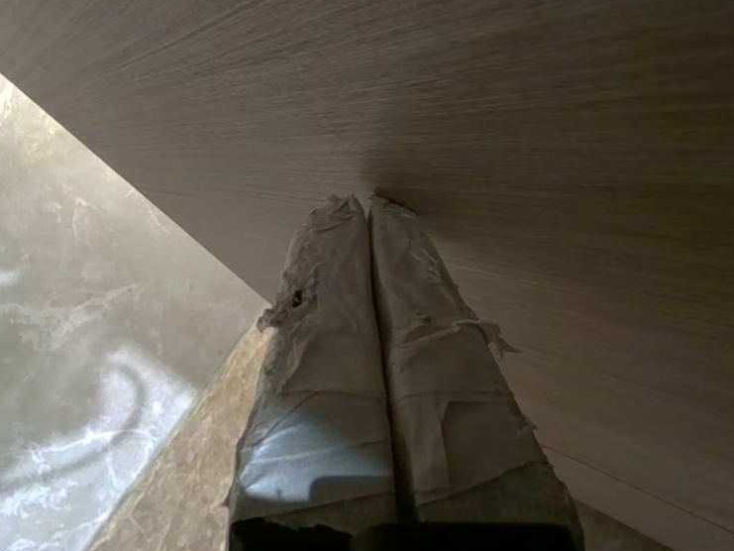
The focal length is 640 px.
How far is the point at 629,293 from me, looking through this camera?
100 mm
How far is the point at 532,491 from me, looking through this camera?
76 mm
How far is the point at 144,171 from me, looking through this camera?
227 mm
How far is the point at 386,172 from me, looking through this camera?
112 mm
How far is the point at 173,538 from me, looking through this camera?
434 mm
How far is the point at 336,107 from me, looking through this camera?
103 mm
